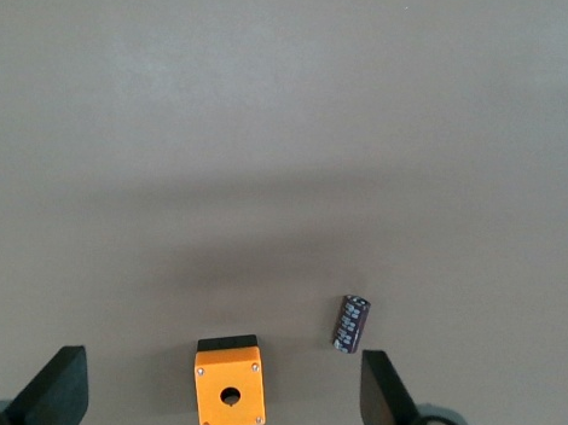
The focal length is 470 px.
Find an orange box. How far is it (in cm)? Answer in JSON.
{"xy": [227, 364], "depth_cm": 50.2}
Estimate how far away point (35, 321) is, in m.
0.538
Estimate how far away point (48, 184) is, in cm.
51.7
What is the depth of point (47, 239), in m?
0.526
